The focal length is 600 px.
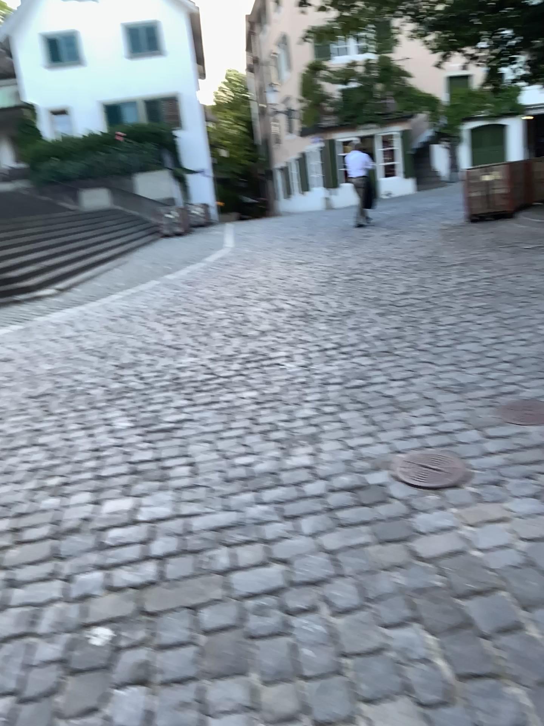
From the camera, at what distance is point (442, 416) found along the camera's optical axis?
3078 millimetres

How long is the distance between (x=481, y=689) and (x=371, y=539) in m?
0.69

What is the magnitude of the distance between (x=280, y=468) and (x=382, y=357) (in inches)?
64.0

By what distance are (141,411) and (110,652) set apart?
2.07 meters

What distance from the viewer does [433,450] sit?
273 centimetres

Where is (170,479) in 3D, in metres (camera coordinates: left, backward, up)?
(0.47, -2.79, -0.57)

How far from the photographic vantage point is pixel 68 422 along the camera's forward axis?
3695 millimetres

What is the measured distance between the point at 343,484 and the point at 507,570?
782 millimetres

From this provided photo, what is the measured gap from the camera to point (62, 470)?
9.90ft

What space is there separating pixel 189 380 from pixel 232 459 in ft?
4.57

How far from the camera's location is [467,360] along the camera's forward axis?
3854mm

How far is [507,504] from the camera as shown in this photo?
2262 mm

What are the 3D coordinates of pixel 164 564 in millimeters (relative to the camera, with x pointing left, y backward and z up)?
(377, -2141, -742)

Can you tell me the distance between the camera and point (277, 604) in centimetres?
188

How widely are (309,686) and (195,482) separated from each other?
4.18ft

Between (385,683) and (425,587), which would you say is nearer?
(385,683)

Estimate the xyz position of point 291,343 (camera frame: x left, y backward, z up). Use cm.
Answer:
(-17, -478, 9)

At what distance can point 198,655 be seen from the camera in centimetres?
171

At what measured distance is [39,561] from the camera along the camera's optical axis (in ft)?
7.37

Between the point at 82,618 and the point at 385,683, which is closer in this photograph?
the point at 385,683
